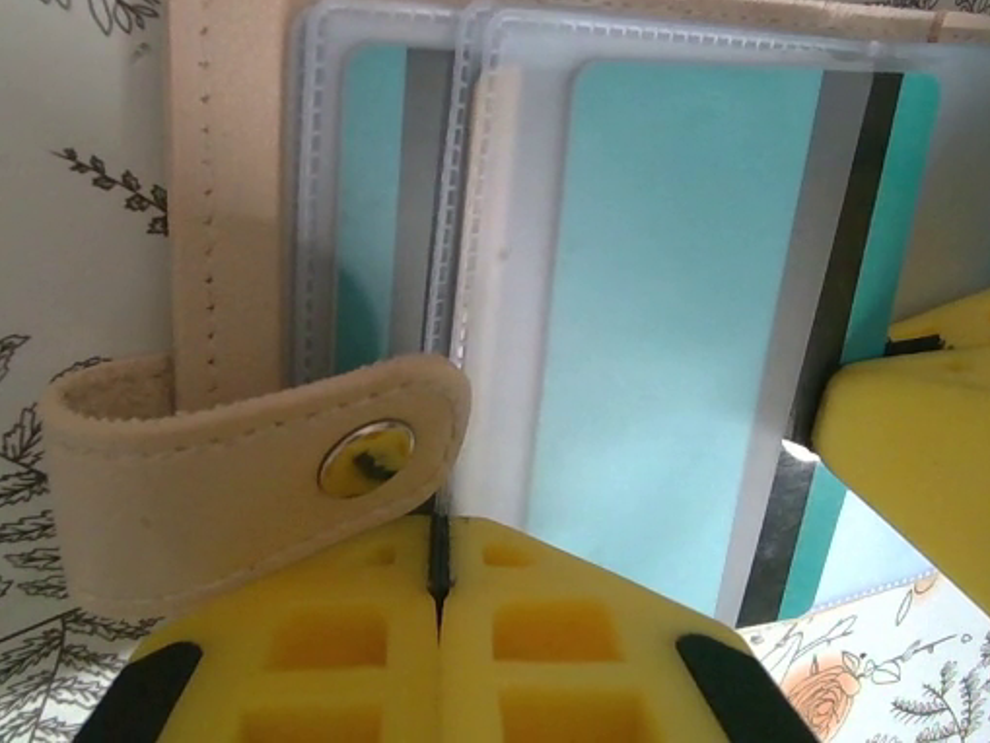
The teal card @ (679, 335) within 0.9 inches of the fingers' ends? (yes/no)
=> No.
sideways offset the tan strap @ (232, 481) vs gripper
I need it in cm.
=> Something like 1.9 centimetres to the left.
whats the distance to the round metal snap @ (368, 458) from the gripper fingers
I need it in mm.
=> The gap is 25 millimetres.
